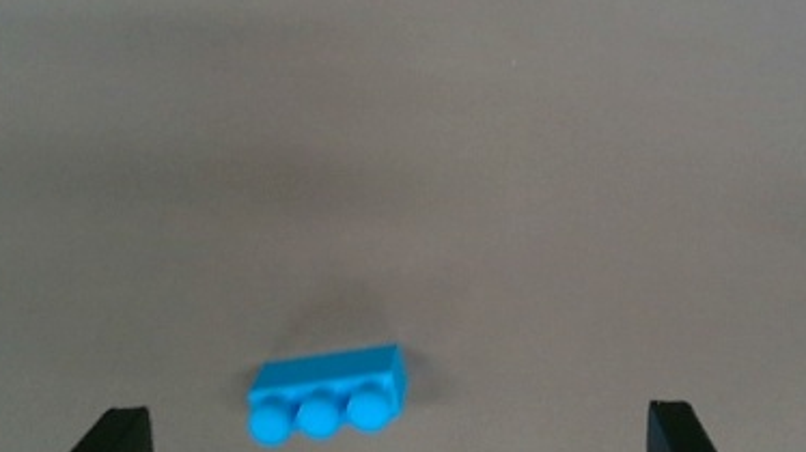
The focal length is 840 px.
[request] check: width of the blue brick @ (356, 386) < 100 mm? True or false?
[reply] true
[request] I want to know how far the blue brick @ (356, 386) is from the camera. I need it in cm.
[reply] about 52 cm
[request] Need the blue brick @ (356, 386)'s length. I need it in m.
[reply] about 0.10 m
